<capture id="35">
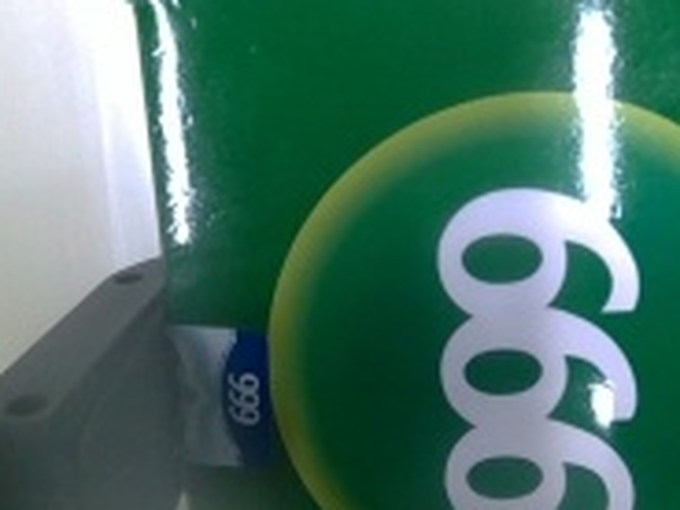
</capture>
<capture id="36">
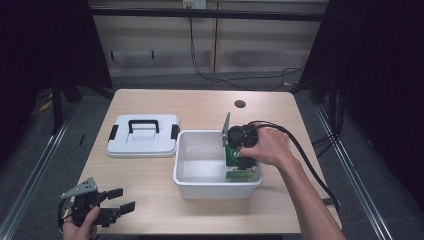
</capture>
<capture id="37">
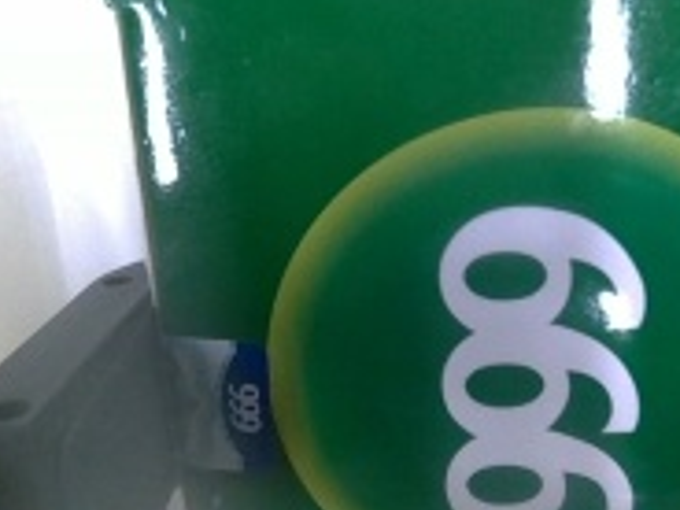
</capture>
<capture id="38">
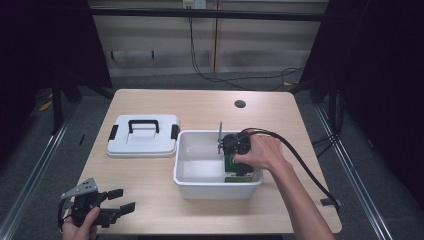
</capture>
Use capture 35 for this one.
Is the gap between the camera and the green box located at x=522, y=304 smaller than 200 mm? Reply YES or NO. YES
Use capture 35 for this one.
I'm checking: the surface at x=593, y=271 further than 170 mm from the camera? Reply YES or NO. NO
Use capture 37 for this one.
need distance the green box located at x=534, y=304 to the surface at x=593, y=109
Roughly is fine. About 18 mm
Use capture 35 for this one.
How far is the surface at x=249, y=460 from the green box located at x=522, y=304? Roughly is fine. About 33 mm
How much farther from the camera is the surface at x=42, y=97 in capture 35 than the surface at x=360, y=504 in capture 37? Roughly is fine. 118 mm
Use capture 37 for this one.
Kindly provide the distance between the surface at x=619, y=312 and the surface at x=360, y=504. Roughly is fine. About 32 mm
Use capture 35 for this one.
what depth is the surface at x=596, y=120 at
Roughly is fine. About 72 mm
